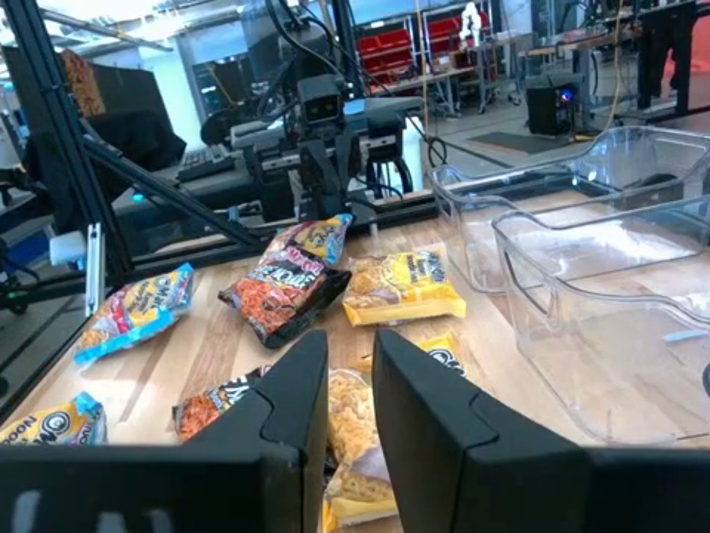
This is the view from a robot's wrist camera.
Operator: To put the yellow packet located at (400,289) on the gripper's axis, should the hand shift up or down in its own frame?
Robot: It's down.
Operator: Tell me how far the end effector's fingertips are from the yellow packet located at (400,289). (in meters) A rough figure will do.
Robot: Close to 0.37 meters.
